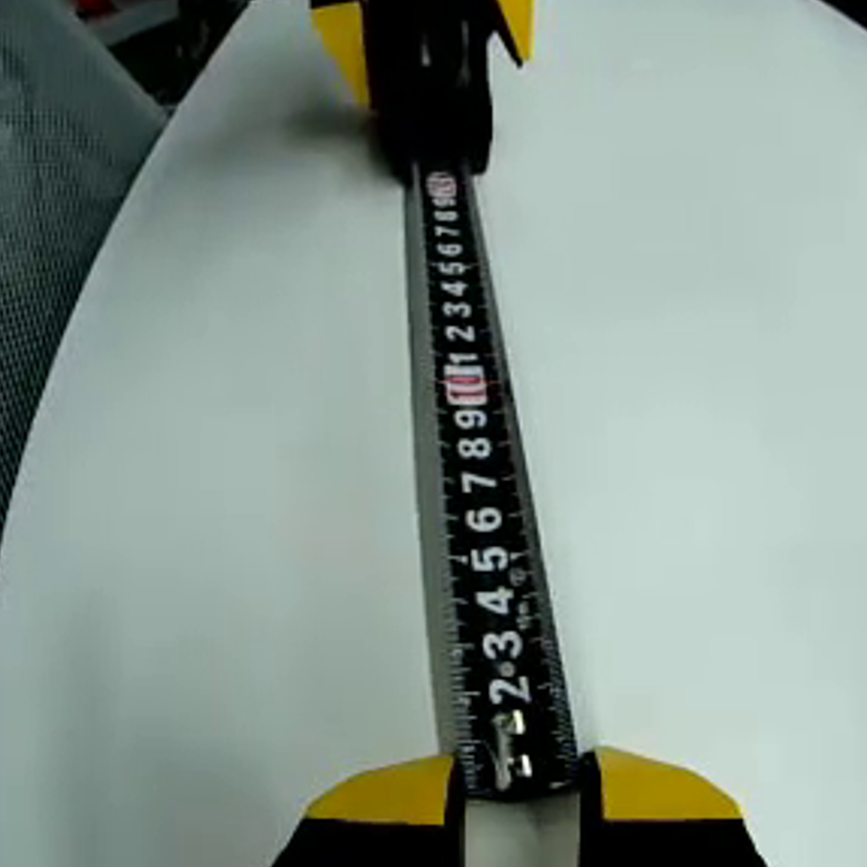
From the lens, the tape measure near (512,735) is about 118 millimetres away.
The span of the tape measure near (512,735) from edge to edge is 23 millimetres.
